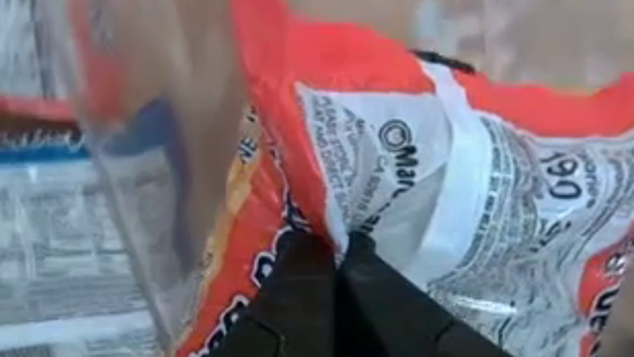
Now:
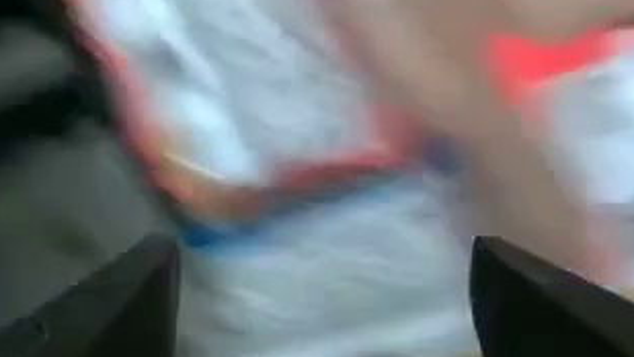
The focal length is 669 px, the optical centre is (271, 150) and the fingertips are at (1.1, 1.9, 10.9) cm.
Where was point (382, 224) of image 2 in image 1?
[54, 195]
